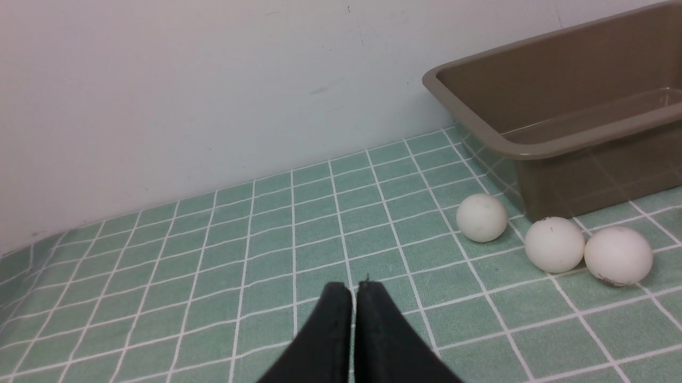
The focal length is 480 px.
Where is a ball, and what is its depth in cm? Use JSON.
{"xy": [481, 217], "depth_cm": 37.9}
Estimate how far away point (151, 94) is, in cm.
53.9
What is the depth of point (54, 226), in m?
0.608
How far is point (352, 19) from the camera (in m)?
0.524
